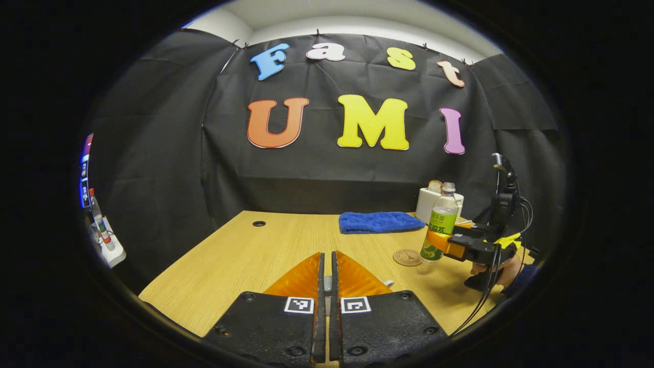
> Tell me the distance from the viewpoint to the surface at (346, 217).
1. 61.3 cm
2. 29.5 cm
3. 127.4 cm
1. 61.3 cm
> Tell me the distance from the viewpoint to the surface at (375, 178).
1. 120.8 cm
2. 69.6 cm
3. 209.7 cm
2. 69.6 cm
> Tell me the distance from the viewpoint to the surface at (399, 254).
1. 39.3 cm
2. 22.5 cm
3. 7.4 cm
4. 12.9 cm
1. 39.3 cm
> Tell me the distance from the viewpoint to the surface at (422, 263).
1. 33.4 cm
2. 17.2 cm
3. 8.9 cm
1. 33.4 cm
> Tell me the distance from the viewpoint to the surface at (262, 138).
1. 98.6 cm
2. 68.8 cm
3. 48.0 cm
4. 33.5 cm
2. 68.8 cm
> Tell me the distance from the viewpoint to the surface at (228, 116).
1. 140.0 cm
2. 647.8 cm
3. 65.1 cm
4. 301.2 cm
3. 65.1 cm
